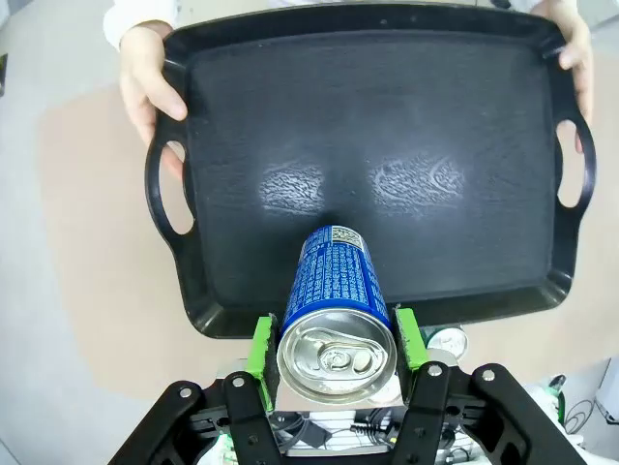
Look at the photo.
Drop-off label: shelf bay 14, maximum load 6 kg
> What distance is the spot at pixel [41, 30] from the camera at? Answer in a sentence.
From the viewpoint of this photo, the spot at pixel [41, 30] is 129.4 centimetres away.
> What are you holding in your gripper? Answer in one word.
Can
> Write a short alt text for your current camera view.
Robot gripper in front of a black tray
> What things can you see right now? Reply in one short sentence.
I can see a black tray, a person's hands, cans, some cables and my gripper with green pads.
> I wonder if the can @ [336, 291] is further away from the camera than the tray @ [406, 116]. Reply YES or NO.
NO
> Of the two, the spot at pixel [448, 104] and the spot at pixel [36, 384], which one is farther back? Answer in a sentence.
Given the spot at pixel [448, 104] and the spot at pixel [36, 384], the farther one from the lens is the spot at pixel [36, 384].
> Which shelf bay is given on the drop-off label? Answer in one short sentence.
The label gives shelf bay 14.
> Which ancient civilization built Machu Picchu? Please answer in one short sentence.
Machu Picchu was built by the Inca civilization.
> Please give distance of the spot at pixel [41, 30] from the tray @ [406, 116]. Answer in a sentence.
The spot at pixel [41, 30] and the tray @ [406, 116] are 215.9 centimetres apart.
